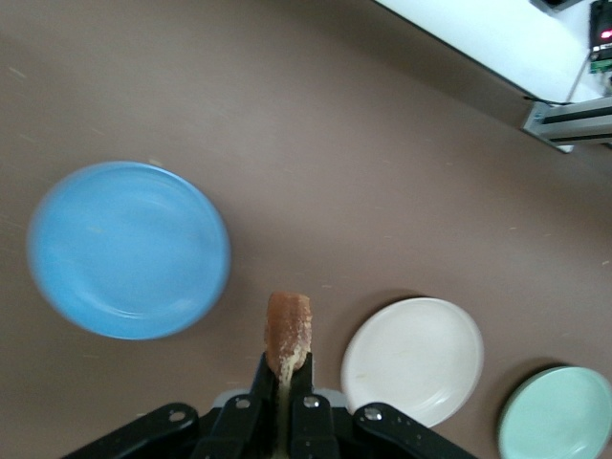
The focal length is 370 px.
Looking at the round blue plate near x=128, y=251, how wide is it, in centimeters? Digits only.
22.2
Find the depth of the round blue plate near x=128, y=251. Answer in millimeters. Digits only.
420
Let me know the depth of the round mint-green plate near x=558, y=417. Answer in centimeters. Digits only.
58.0
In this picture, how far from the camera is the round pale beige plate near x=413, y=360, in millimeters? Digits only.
517
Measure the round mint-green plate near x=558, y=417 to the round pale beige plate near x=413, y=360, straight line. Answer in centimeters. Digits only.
27.9
